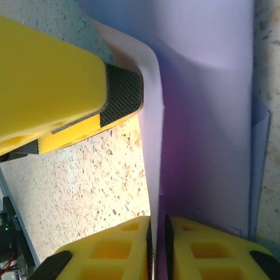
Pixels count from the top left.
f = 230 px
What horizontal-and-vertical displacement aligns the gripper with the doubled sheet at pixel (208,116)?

Roughly 16 millimetres right and 46 millimetres up.

